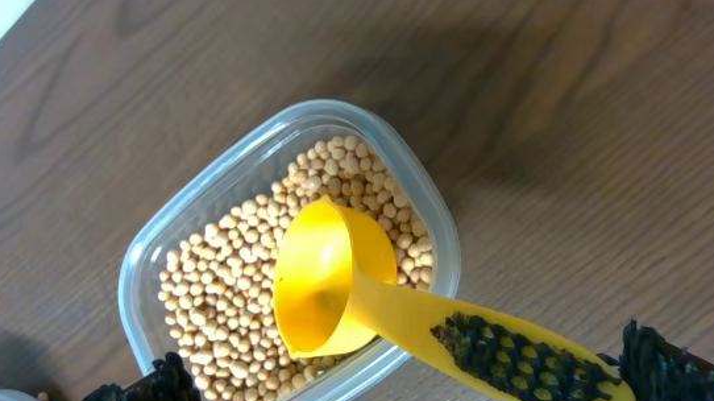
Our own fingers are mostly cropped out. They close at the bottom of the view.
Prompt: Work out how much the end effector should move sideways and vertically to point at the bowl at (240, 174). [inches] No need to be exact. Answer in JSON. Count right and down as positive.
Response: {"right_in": -3, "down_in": 0}

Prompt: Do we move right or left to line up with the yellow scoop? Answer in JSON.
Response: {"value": "left"}

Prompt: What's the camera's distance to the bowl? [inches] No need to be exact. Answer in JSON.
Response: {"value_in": 8}

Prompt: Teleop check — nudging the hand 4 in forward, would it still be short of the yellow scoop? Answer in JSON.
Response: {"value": false}

